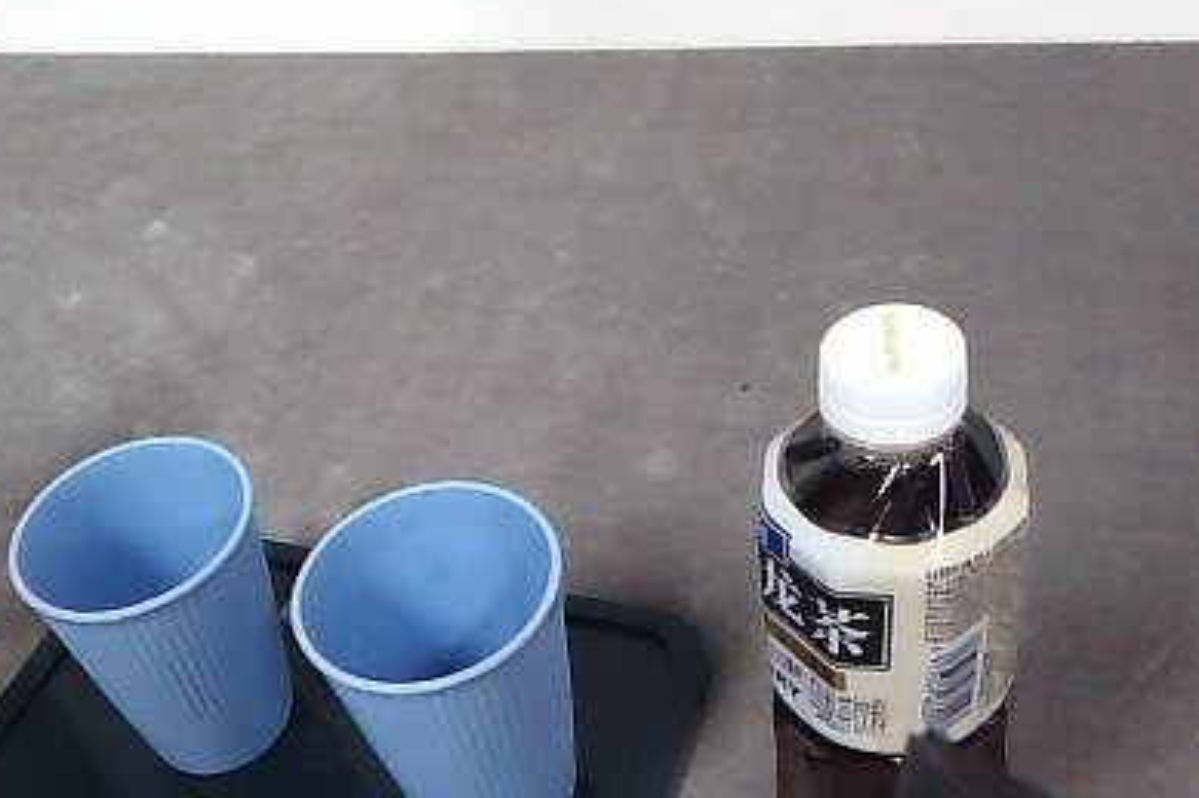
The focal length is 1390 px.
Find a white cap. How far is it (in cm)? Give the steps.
Position in the image: (889, 358)
Endpoints: (821, 375), (966, 375)
Span in pixels = 966 − 821 = 145 px
Physical span ≈ 3.0 cm
Depth = focal length × physical span ÷ span in pixels = 1390 × 3.0 ÷ 145 = 28.8 cm
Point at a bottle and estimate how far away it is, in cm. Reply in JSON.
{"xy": [898, 491], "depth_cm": 30.6}
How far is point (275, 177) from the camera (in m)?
0.81
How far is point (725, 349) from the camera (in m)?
0.62
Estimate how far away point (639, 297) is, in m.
0.66
